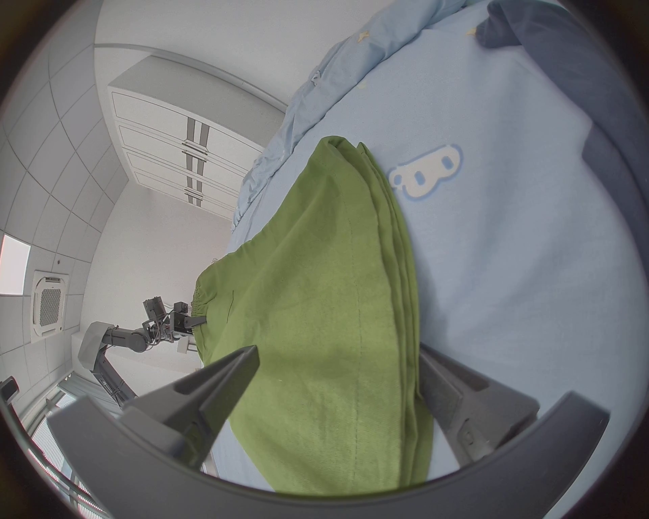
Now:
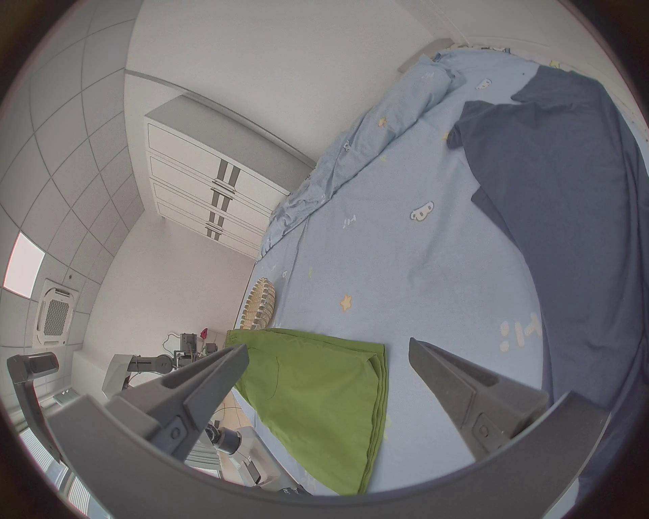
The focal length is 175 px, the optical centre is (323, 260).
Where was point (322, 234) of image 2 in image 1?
[271, 206]
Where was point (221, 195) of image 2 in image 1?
[194, 157]
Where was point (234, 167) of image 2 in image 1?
[203, 125]
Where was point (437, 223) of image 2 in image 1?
[469, 214]
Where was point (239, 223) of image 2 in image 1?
[216, 187]
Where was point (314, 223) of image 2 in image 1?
[271, 188]
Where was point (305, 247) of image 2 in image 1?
[256, 222]
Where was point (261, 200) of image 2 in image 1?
[237, 161]
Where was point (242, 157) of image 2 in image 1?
[212, 112]
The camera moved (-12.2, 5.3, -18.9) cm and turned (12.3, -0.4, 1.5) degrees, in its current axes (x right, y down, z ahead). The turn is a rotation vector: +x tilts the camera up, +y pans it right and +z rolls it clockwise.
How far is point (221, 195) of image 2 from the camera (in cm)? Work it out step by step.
Match in image 1: (194, 157)
Lens distortion: too large to triangulate
Estimated depth ≈ 154.8 cm
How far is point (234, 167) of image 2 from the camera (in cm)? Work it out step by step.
Match in image 1: (203, 125)
Lens distortion: too large to triangulate
Estimated depth ≈ 126.1 cm
